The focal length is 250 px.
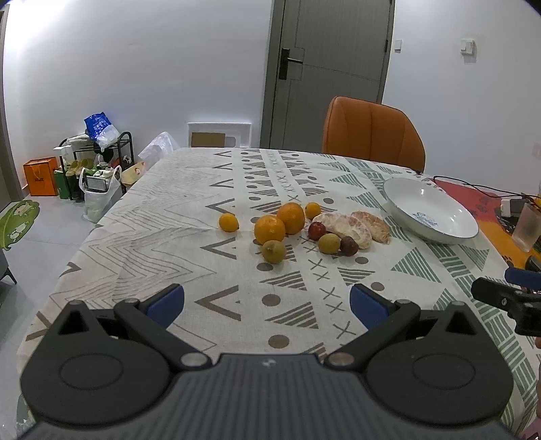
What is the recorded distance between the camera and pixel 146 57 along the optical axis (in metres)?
1.332

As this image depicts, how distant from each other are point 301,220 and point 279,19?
1683mm

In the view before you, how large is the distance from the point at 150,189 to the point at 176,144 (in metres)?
1.410

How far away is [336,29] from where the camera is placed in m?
1.327

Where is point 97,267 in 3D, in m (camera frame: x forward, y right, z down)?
(0.242, -0.200, 0.049)

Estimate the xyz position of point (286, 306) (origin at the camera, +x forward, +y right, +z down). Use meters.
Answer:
(0.239, 0.018, 0.079)

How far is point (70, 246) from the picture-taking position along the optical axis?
125.0cm

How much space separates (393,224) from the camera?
37.9 cm

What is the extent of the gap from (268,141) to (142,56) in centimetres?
116.2

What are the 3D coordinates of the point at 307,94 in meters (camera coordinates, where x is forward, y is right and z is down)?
(1.604, 0.273, -0.931)

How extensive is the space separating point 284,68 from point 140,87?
1037mm

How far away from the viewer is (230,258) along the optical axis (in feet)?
0.948

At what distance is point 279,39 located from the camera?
1.363 m

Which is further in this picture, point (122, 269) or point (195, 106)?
point (195, 106)

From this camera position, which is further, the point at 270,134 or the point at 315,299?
the point at 270,134

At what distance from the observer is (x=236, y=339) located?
202 mm

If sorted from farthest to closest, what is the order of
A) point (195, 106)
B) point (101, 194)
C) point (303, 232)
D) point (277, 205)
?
point (195, 106)
point (101, 194)
point (277, 205)
point (303, 232)

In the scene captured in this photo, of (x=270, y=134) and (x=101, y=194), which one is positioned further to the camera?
(x=270, y=134)

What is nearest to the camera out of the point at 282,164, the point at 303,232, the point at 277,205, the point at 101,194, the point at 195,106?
the point at 303,232

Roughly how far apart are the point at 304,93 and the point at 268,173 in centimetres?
140.8

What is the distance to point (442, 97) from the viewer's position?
1.000 m

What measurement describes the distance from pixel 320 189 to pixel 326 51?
61.00 inches

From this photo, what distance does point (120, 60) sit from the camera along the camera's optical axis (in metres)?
1.300
